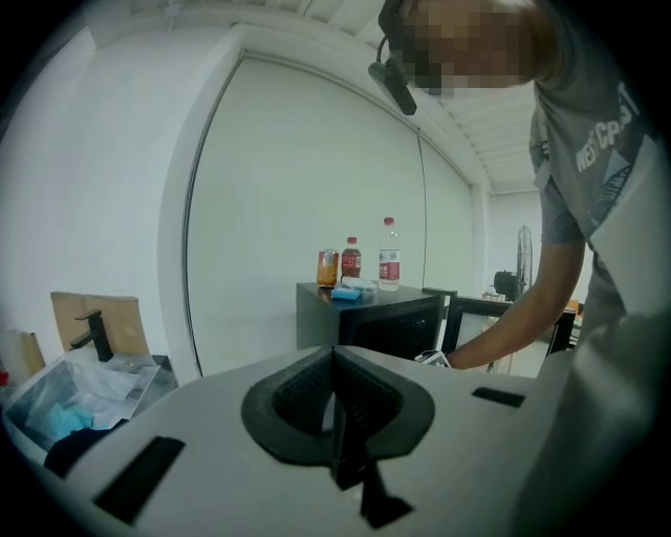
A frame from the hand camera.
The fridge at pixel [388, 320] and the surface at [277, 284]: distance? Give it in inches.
Around 23.8 in
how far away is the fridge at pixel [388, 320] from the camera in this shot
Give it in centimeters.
Around 32.6 cm
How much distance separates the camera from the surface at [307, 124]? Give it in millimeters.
Around 768 mm
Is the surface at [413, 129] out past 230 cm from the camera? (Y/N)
N
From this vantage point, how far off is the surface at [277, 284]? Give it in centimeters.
Around 77.0 cm
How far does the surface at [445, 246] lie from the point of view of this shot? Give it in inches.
Around 62.2 in
